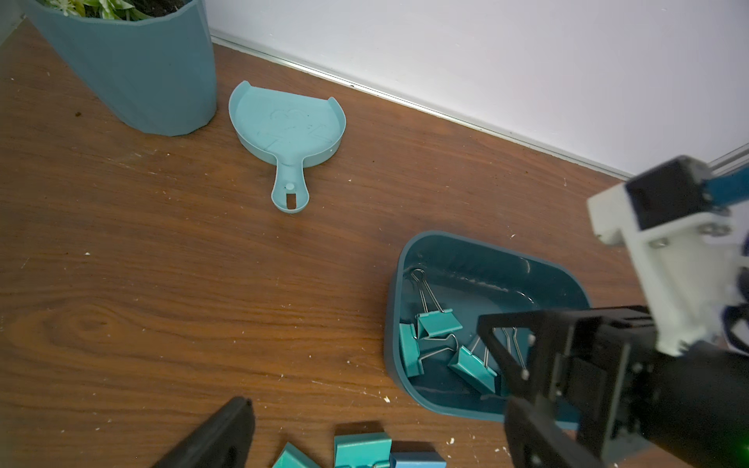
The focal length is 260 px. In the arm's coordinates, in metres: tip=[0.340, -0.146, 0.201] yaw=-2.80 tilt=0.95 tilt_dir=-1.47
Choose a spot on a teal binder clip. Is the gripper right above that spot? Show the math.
Teal binder clip: at (474, 371)
Going straight down, the gripper lands at: (314, 389)
Offset right in the image ≈ 0.173 m
Offset up in the image ≈ 0.016 m
Image right, in the arm's axes = (cos(yaw), sin(yaw)) = (cos(-2.80), sin(-2.80)) = (-0.942, -0.335)
Image up, in the arm's axes = (-sin(yaw), cos(yaw)) = (0.335, -0.942)
Move = offset right * image right + offset up * image up = 0.173 * (-0.942, -0.335) + 0.016 * (0.335, -0.942) = (-0.158, -0.073) m
Target = tip + move = (0.340, -0.146) + (-0.158, -0.073) = (0.182, -0.219) m
Length of the move = sqrt((-0.158)^2 + (-0.073)^2) = 0.174 m
Lined up (within 0.02 m)? 0.174 >= 0.02, so no
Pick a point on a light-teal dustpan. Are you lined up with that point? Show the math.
Light-teal dustpan: at (290, 129)
Going straight down, the gripper lands at: (314, 389)
Offset right in the image ≈ -0.062 m
Offset up in the image ≈ 0.289 m
Image right, in the arm's axes = (cos(yaw), sin(yaw)) = (cos(-2.80), sin(-2.80)) = (-0.942, -0.335)
Image up, in the arm's axes = (-sin(yaw), cos(yaw)) = (0.335, -0.942)
Move = offset right * image right + offset up * image up = -0.062 * (-0.942, -0.335) + 0.289 * (0.335, -0.942) = (0.155, -0.251) m
Target = tip + move = (0.340, -0.146) + (0.155, -0.251) = (0.495, -0.397) m
Length of the move = sqrt(0.155^2 + (-0.251)^2) = 0.295 m
Lined up (within 0.02 m)? 0.295 >= 0.02, so no
